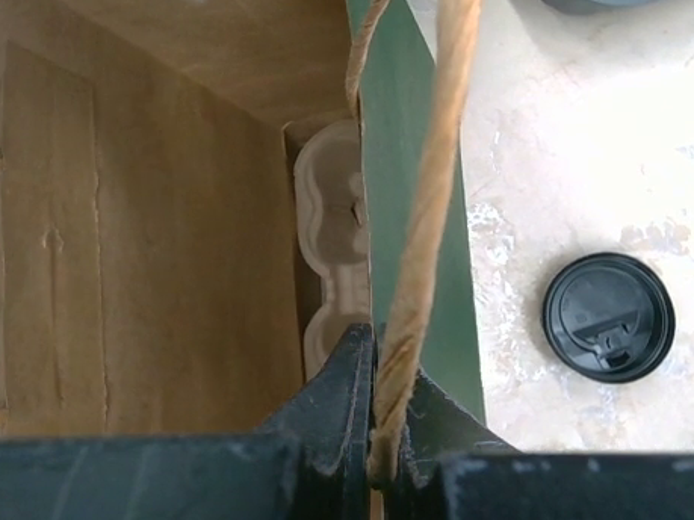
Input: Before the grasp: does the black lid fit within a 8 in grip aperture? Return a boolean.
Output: True
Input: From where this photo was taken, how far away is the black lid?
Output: Depth: 17.2 in.
